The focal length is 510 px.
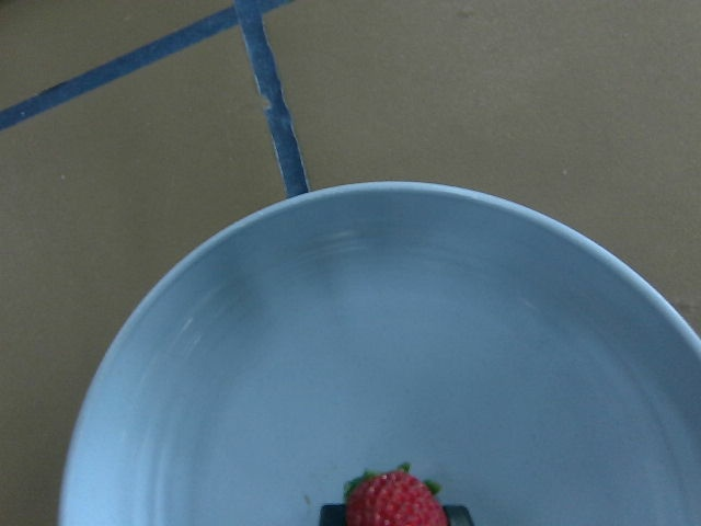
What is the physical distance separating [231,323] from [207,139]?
78 millimetres

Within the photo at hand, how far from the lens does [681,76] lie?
0.167 meters

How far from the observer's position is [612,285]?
149 millimetres

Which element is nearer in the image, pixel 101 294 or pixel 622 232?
pixel 622 232

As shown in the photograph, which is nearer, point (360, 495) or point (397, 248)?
point (360, 495)

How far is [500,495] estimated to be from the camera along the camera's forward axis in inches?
6.07

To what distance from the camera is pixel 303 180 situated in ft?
0.629

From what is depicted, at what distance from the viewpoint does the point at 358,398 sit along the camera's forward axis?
0.169 m

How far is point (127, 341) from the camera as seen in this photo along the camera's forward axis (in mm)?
166

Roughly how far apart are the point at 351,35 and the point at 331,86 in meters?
0.022

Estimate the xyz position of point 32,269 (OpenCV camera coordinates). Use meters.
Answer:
(-0.135, 0.003, 0.213)

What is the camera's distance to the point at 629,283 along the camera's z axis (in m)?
0.148

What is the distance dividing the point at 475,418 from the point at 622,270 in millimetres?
63

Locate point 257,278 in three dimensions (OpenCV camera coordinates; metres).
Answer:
(-0.032, 0.006, 0.173)

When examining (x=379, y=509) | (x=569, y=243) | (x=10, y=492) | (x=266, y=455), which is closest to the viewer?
(x=379, y=509)

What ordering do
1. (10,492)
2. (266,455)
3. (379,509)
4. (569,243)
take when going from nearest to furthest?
(379,509) < (569,243) < (266,455) < (10,492)

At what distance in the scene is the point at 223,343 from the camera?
17.8 centimetres

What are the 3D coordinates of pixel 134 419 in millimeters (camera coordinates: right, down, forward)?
(-74, 53, 171)

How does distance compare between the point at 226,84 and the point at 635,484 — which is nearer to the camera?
the point at 635,484

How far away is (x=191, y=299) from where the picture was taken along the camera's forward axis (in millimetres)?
171

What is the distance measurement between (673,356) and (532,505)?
0.060 meters

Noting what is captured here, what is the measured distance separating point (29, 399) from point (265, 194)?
0.126 meters
